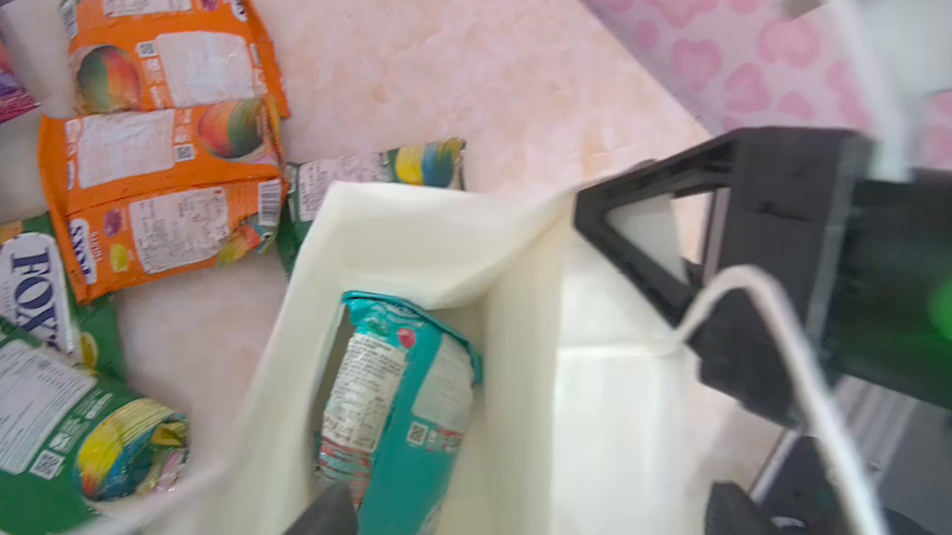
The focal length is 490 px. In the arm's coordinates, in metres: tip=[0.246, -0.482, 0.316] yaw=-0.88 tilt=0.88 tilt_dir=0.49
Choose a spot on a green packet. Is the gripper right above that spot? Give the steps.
Green packet: at (27, 443)
Spot straight below the gripper: (440, 462)
Offset right in the picture ≈ -0.239 m
Offset up in the picture ≈ 0.011 m
Picture right, in the arm's axes = (cos(yaw), sin(yaw)) = (cos(-0.88), sin(-0.88)) = (0.637, -0.771)
Picture up, in the arm's axes = (-sin(yaw), cos(yaw)) = (0.771, 0.637)
Move = offset right × picture right + offset up × picture up = -0.239 × (0.637, -0.771) + 0.011 × (0.771, 0.637) = (-0.144, 0.191) m
Goal = tip + move = (0.246, -0.482) + (-0.144, 0.191) = (0.102, -0.291) m
Length of the move = √((-0.144)² + 0.191²) = 0.239 m
Lined up (within 0.02 m)? 0.239 ≥ 0.02, so no
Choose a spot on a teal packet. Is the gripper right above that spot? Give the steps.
Teal packet: at (397, 409)
Spot straight below the gripper: (440, 462)
Offset right in the picture ≈ -0.030 m
Offset up in the picture ≈ 0.028 m
Picture right, in the arm's axes = (cos(yaw), sin(yaw)) = (cos(-0.88), sin(-0.88)) = (0.637, -0.771)
Picture up, in the arm's axes = (-sin(yaw), cos(yaw)) = (0.771, 0.637)
Move = offset right × picture right + offset up × picture up = -0.030 × (0.637, -0.771) + 0.028 × (0.771, 0.637) = (0.002, 0.041) m
Goal = tip + move = (0.246, -0.482) + (0.002, 0.041) = (0.248, -0.441) m
Length of the move = √(0.002² + 0.041²) = 0.041 m
Lined up (within 0.02 m)? 0.041 ≥ 0.02, so no
